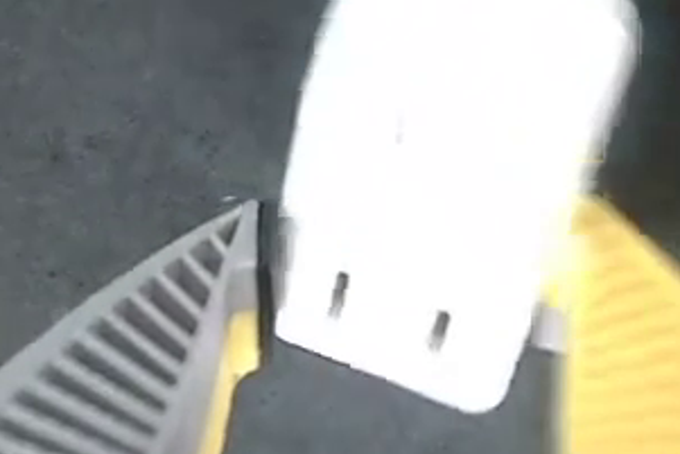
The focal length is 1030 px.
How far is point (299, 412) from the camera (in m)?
0.140
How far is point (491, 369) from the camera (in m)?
0.107
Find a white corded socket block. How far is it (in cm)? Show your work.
Location: (473, 57)
Opposite edges: (306, 82), (585, 180)
Span in pixels = sqrt((585 - 306)**2 + (180 - 82)**2) = 296 px
Actual span ~ 2.9 cm
Distance from the camera = focal length * actual span / span in pixels = 1030 * 2.9 / 296 = 10.1 cm
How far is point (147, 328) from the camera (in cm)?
10.1
